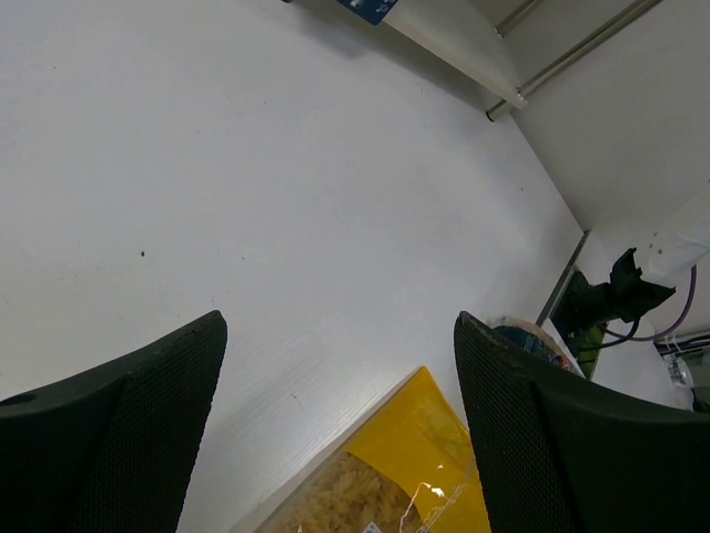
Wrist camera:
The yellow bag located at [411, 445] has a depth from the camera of 0.36 meters.
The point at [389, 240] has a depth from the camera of 0.51 meters.
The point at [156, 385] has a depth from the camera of 0.10 meters.
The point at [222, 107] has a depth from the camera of 0.42 meters.
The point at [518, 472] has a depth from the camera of 0.09 meters.
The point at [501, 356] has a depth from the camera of 0.10 meters.
